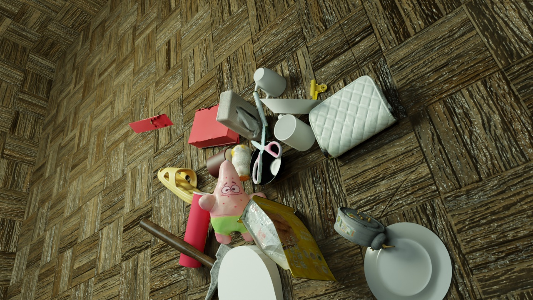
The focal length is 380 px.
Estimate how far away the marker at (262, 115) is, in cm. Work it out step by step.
Opposite edges: (255, 90), (268, 138)
Real size across the line of sight ≈ 14.9 cm
Apparent size = sqrt((268 - 255)^2 + (138 - 90)^2) = 50 px
Depth = focal length * real size / apparent size = 380 * 14.9 / 50 = 113.2 cm
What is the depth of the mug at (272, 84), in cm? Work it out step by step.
Opposite edges: (254, 82), (286, 82)
Real size across the line of sight ≈ 9.8 cm
Apparent size = 286 - 254 = 32 px
Depth = focal length * real size / apparent size = 380 * 9.8 / 32 = 116.4 cm
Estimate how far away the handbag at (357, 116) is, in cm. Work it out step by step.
Opposite edges: (315, 136), (384, 95)
Real size across the line of sight ≈ 19.6 cm
Apparent size = sqrt((384 - 315)^2 + (136 - 95)^2) = 80 px
Depth = focal length * real size / apparent size = 380 * 19.6 / 80 = 93.1 cm
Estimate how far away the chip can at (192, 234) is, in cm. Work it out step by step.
Opposite edges: (204, 192), (189, 267)
Real size across the line of sight ≈ 23.3 cm
Apparent size = sqrt((204 - 189)^2 + (267 - 192)^2) = 76 px
Depth = focal length * real size / apparent size = 380 * 23.3 / 76 = 116.5 cm
